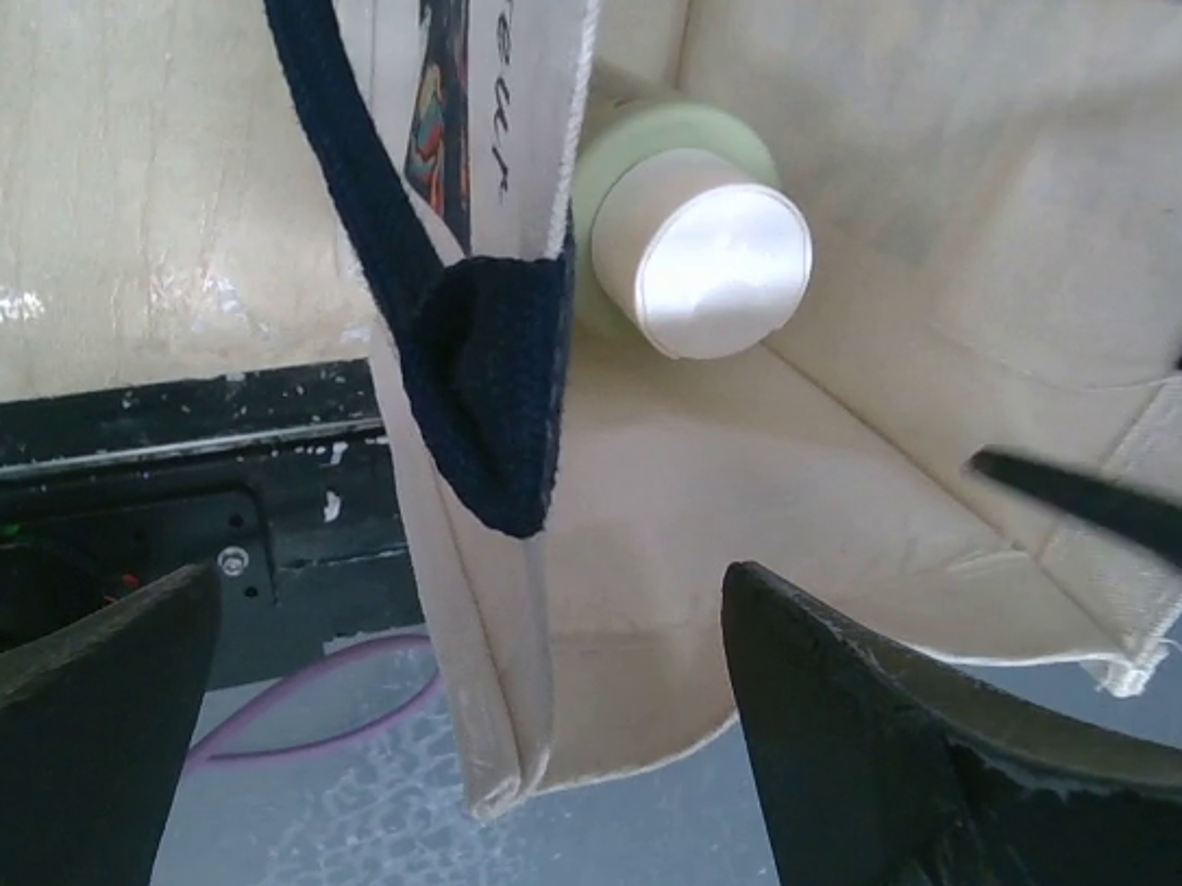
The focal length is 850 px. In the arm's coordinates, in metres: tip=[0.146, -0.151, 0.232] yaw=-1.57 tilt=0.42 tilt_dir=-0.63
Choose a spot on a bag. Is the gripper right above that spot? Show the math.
Bag: at (789, 453)
Spot straight below the gripper: (469, 576)
Gap right in the image: about 0.093 m
Gap up in the image: about -0.014 m (measured in the arm's xy plane; from this camera angle, the point appears above the landing spot)
Image right, in the arm's axes = (cos(yaw), sin(yaw)) = (cos(-1.57), sin(-1.57)) = (0.001, -1.000)
Image up, in the arm's axes = (-sin(yaw), cos(yaw)) = (1.000, 0.001)
Move = gap right * image right + gap up * image up = 0.093 * (0.001, -1.000) + (-0.014) * (1.000, 0.001) = (-0.014, -0.093) m
Goal = tip + move = (0.146, -0.151) + (-0.014, -0.093) = (0.132, -0.244) m
Length of the move = sqrt((-0.014)^2 + (-0.093)^2) = 0.094 m
Lined up (within 0.02 m)? 0.094 >= 0.02, so no
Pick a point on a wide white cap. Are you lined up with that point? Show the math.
Wide white cap: at (702, 251)
Spot straight below the gripper: (469, 576)
Gap right in the image: about 0.070 m
Gap up in the image: about 0.036 m
Image right, in the arm's axes = (cos(yaw), sin(yaw)) = (cos(-1.57), sin(-1.57)) = (0.001, -1.000)
Image up, in the arm's axes = (-sin(yaw), cos(yaw)) = (1.000, 0.001)
Move = gap right * image right + gap up * image up = 0.070 * (0.001, -1.000) + 0.036 * (1.000, 0.001) = (0.036, -0.070) m
Goal = tip + move = (0.146, -0.151) + (0.036, -0.070) = (0.182, -0.221) m
Length of the move = sqrt(0.036^2 + (-0.070)^2) = 0.079 m
Lined up (within 0.02 m)? 0.079 >= 0.02, so no
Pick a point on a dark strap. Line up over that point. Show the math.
Dark strap: at (484, 323)
Spot straight below the gripper: (469, 576)
Gap right in the image: about -0.003 m
Gap up in the image: about 0.057 m
Image right, in the arm's axes = (cos(yaw), sin(yaw)) = (cos(-1.57), sin(-1.57)) = (0.001, -1.000)
Image up, in the arm's axes = (-sin(yaw), cos(yaw)) = (1.000, 0.001)
Move = gap right * image right + gap up * image up = -0.003 * (0.001, -1.000) + 0.057 * (1.000, 0.001) = (0.057, 0.003) m
Goal = tip + move = (0.146, -0.151) + (0.057, 0.003) = (0.203, -0.148) m
Length of the move = sqrt(0.057^2 + 0.003^2) = 0.057 m
Already lined up (within 0.02 m)? 0.057 >= 0.02, so no
